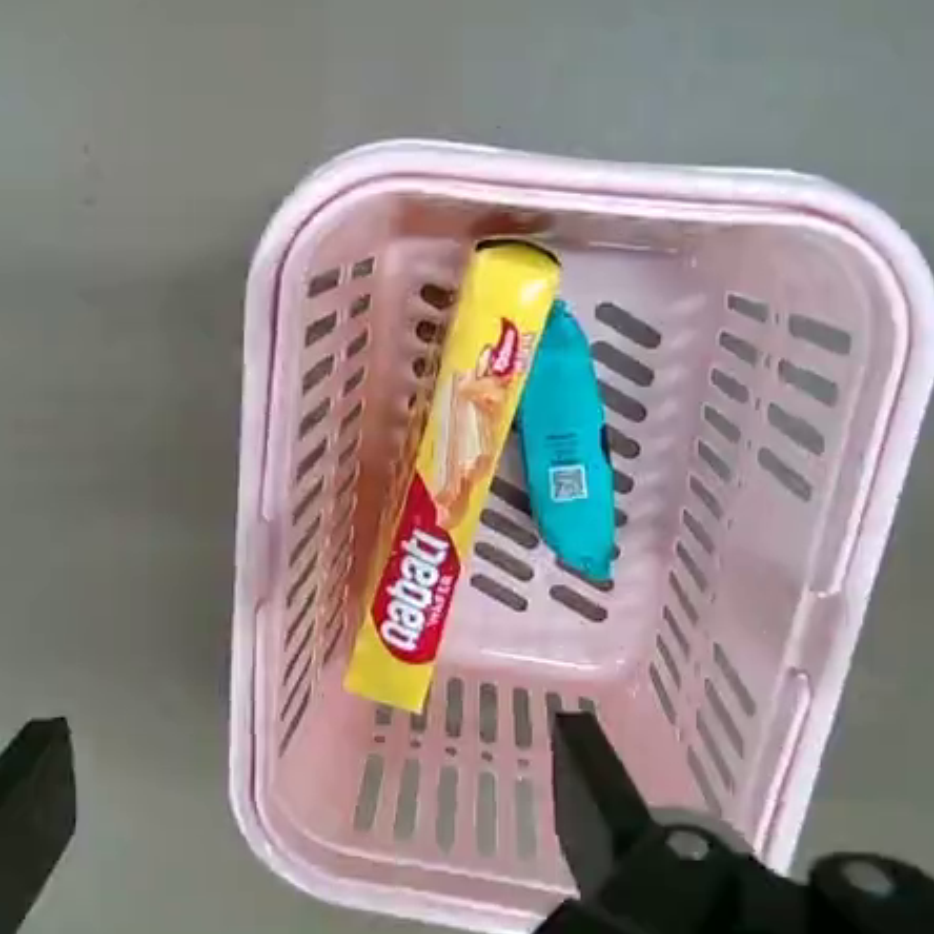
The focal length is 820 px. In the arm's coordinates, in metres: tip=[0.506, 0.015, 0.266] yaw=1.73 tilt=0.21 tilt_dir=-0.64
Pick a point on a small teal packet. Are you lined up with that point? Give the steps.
Small teal packet: at (569, 478)
Spot straight below the gripper: (410, 460)
Gap right in the image ≈ 0.065 m
Gap up in the image ≈ -0.019 m
Image right, in the arm's axes = (cos(yaw), sin(yaw)) = (cos(1.73), sin(1.73)) = (-0.159, 0.987)
Image up, in the arm's axes = (-sin(yaw), cos(yaw)) = (-0.987, -0.159)
Move = gap right * image right + gap up * image up = 0.065 * (-0.159, 0.987) + (-0.019) * (-0.987, -0.159) = (0.008, 0.067) m
Target = tip + move = (0.506, 0.015) + (0.008, 0.067) = (0.514, 0.082) m
Length of the move = sqrt(0.008^2 + 0.067^2) = 0.067 m
Lined up (within 0.02 m)? 0.067 >= 0.02, so no
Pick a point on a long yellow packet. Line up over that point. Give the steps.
Long yellow packet: at (510, 285)
Spot straight below the gripper: (410, 460)
Gap right in the image ≈ 0.036 m
Gap up in the image ≈ 0.068 m
Image right, in the arm's axes = (cos(yaw), sin(yaw)) = (cos(1.73), sin(1.73)) = (-0.159, 0.987)
Image up, in the arm's axes = (-sin(yaw), cos(yaw)) = (-0.987, -0.159)
Move = gap right * image right + gap up * image up = 0.036 * (-0.159, 0.987) + 0.068 * (-0.987, -0.159) = (-0.073, 0.025) m
Target = tip + move = (0.506, 0.015) + (-0.073, 0.025) = (0.433, 0.040) m
Length of the move = sqrt((-0.073)^2 + 0.025^2) = 0.077 m
Lined up before the move (within 0.02 m)? 0.077 >= 0.02, so no
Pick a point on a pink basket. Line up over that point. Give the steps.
Pink basket: at (762, 314)
Spot straight below the gripper: (410, 460)
Gap right in the image ≈ 0.133 m
Gap up in the image ≈ 0.055 m
Image right, in the arm's axes = (cos(yaw), sin(yaw)) = (cos(1.73), sin(1.73)) = (-0.159, 0.987)
Image up, in the arm's axes = (-sin(yaw), cos(yaw)) = (-0.987, -0.159)
Move = gap right * image right + gap up * image up = 0.133 * (-0.159, 0.987) + 0.055 * (-0.987, -0.159) = (-0.075, 0.123) m
Target = tip + move = (0.506, 0.015) + (-0.075, 0.123) = (0.431, 0.138) m
Length of the move = sqrt((-0.075)^2 + 0.123^2) = 0.144 m
Lined up before the move (within 0.02 m)? 0.144 >= 0.02, so no
